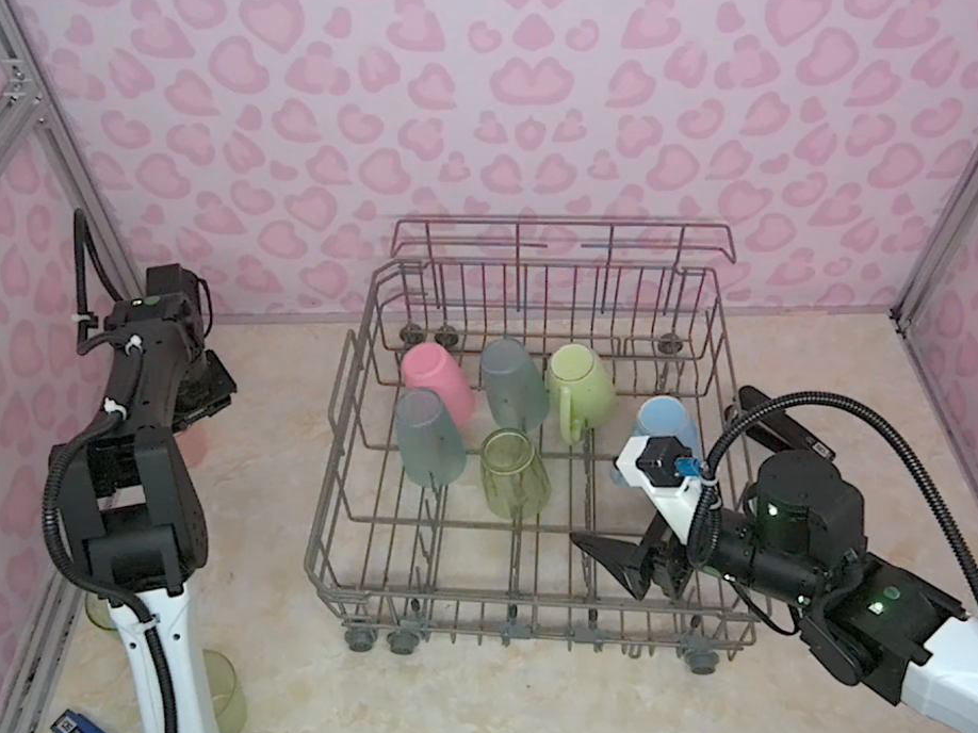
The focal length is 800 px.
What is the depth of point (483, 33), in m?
0.939
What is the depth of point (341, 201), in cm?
111.1
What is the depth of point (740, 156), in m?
1.065
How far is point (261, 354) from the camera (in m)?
1.200
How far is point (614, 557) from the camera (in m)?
0.654
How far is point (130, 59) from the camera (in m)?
0.951
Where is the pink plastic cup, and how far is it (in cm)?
(429, 365), 98.2 cm
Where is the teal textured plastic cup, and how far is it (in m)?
(517, 394), 1.011 m
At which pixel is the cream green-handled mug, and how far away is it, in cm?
(582, 386), 97.0 cm
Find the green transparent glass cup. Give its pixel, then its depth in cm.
(512, 474), 90.9 cm
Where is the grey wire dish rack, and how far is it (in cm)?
(491, 389), 101.7 cm
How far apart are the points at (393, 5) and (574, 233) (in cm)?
40.1
